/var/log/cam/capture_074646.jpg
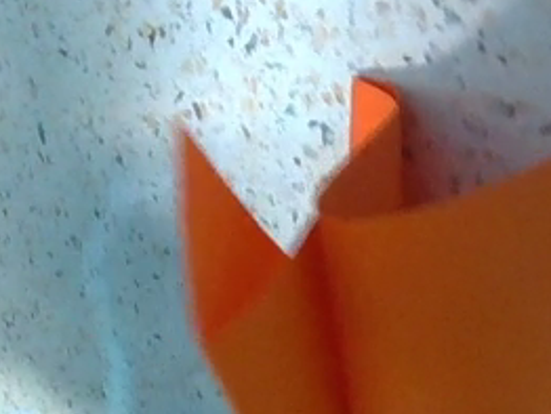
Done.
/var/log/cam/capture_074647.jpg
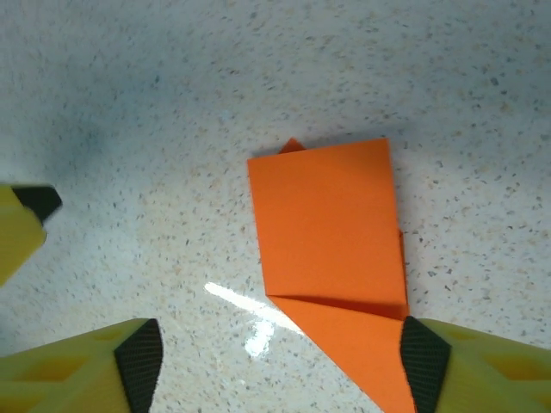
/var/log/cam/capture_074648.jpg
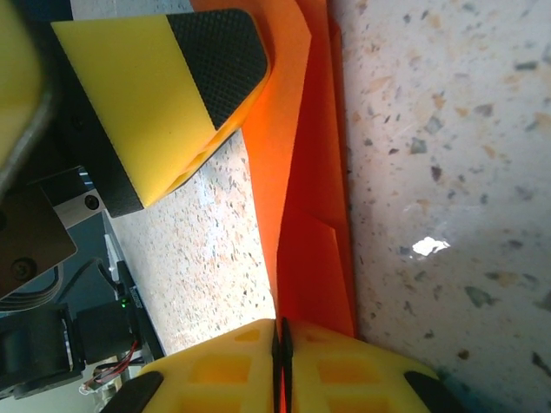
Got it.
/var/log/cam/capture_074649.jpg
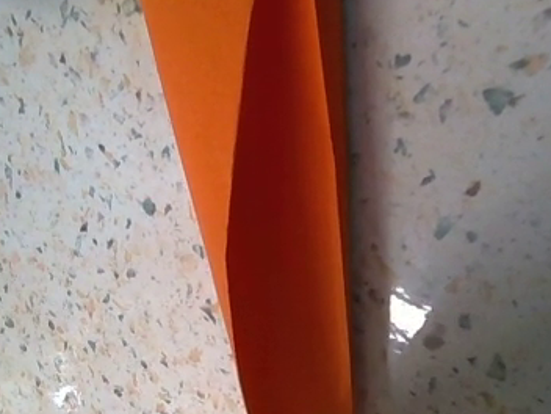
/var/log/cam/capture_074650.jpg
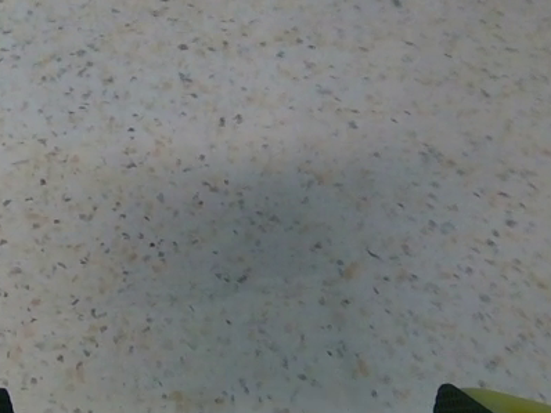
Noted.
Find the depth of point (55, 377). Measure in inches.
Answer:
6.6
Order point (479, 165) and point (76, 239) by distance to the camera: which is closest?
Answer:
point (76, 239)
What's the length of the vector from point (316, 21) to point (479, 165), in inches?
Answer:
3.6
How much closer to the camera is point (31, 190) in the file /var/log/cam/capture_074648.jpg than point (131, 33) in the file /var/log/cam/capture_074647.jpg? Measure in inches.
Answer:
6.3
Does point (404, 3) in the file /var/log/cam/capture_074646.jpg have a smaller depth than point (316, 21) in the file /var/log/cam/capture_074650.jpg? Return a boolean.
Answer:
true
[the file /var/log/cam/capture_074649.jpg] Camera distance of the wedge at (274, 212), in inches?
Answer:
3.7
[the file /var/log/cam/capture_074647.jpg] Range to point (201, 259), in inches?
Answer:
9.9
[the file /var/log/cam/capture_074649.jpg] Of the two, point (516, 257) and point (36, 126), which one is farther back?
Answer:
point (36, 126)
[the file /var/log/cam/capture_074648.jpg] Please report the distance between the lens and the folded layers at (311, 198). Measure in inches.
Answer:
3.2
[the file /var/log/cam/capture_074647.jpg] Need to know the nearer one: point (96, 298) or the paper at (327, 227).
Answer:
paper at (327, 227)
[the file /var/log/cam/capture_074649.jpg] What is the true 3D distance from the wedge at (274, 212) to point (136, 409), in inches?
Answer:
2.7
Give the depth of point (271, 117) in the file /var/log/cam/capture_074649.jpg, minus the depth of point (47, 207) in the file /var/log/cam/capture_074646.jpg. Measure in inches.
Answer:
-5.2
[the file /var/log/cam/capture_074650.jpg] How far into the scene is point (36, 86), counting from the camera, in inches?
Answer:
8.2
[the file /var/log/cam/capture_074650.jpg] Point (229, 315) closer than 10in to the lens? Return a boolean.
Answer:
true
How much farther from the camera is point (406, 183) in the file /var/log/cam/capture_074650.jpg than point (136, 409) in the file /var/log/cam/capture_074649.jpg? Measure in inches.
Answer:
3.2
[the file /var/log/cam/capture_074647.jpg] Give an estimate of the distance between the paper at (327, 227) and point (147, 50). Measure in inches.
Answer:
7.5
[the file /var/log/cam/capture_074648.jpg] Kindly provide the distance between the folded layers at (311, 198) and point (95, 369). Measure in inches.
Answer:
16.8
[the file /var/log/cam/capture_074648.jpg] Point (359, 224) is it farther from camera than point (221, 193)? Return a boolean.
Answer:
false
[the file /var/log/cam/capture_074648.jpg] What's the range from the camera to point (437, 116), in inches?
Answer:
2.2
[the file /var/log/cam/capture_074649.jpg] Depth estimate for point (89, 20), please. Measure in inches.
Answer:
5.0
